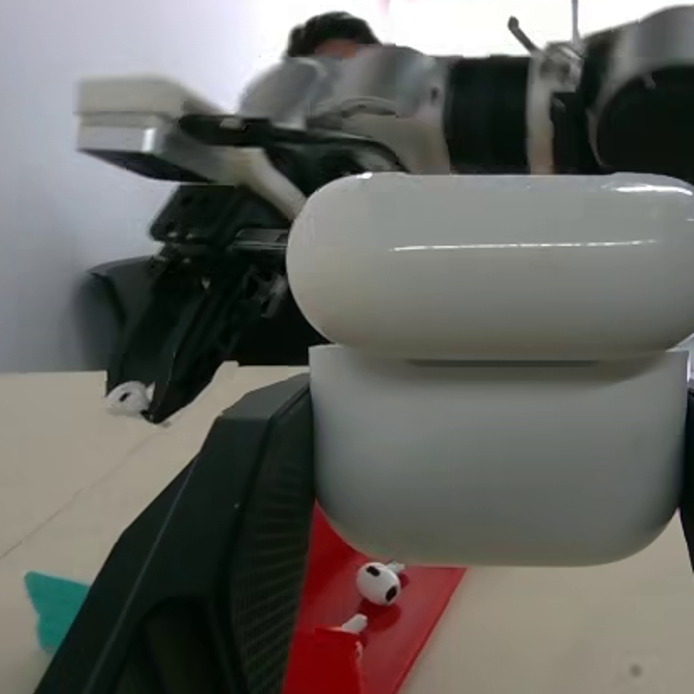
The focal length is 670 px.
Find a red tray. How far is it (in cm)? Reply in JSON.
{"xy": [342, 677], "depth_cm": 23.2}
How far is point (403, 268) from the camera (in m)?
0.078
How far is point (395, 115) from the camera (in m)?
0.292
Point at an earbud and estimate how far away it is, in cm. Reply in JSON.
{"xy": [376, 580], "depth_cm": 29.3}
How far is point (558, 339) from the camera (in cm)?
8.0
